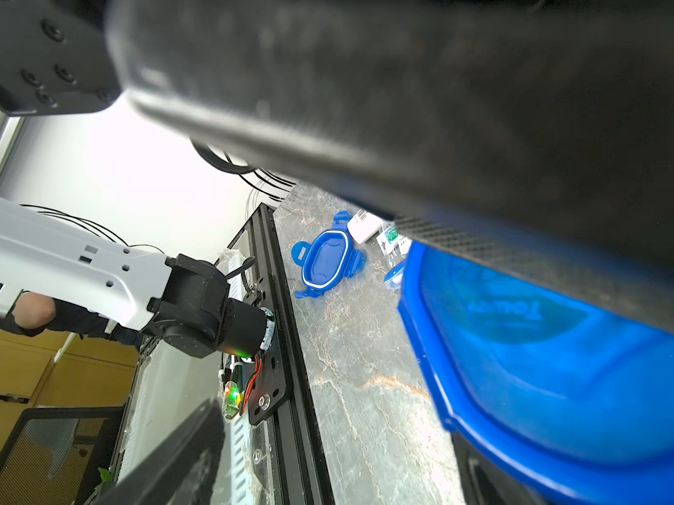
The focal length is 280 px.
Q: Checking: how far is the surface at (164, 478) from my camera right now?
A: About 0.064 m
Q: Tell me the distance from the viewpoint to the surface at (359, 288).
A: About 0.313 m
Q: does the surface at (284, 438) sit further than 0.6 m away from the lens
A: No
Q: How far does the surface at (261, 445) lie from the point of view of this shot?
A: About 0.309 m
